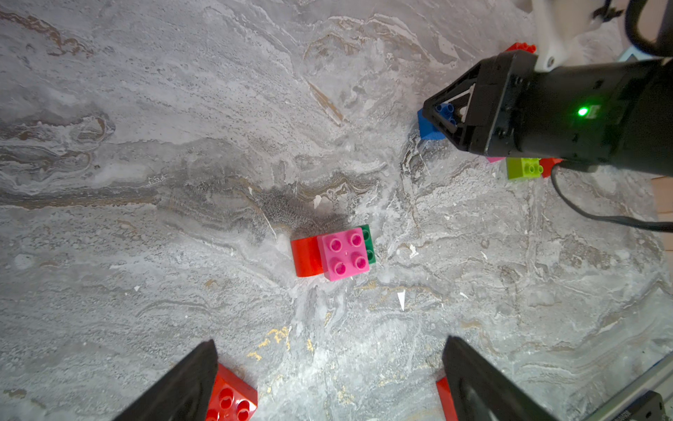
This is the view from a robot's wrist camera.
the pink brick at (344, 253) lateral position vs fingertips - Right by 10 mm
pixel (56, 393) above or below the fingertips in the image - Below
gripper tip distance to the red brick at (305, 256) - 111 mm
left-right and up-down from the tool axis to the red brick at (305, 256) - Left by 21 mm and down by 34 mm
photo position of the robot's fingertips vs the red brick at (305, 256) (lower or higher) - Lower
